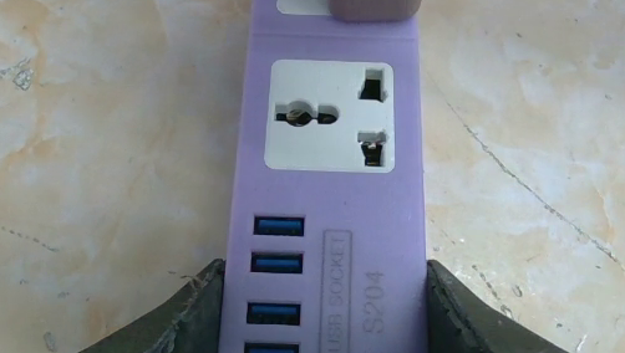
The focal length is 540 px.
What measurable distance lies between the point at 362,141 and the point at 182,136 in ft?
0.206

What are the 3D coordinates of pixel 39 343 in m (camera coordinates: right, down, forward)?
(-0.075, 0.046, 0.146)

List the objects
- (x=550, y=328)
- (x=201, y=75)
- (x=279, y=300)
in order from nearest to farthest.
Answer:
(x=279, y=300)
(x=550, y=328)
(x=201, y=75)

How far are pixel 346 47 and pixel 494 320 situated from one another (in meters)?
0.087

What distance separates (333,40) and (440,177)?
5.8 centimetres

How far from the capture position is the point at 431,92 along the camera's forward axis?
19.1cm

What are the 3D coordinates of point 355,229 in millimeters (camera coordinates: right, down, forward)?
(11, 13, 133)

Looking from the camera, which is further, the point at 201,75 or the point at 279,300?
the point at 201,75

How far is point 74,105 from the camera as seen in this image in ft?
0.576

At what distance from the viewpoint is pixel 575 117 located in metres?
0.193

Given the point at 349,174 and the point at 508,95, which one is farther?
the point at 508,95

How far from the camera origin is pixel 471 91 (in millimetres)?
193

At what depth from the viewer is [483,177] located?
0.179 metres

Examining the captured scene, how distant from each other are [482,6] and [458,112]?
0.049 meters

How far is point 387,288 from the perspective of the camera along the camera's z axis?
0.126 metres

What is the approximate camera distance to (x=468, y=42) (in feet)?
0.660

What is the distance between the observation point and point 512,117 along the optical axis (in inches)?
7.48

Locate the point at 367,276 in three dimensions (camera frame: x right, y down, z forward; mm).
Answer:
(13, 24, 128)

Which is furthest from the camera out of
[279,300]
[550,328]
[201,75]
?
[201,75]

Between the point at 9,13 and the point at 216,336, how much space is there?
140 mm

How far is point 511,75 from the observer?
19.7cm

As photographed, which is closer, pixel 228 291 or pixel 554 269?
pixel 228 291

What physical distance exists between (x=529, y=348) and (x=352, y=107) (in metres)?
0.080
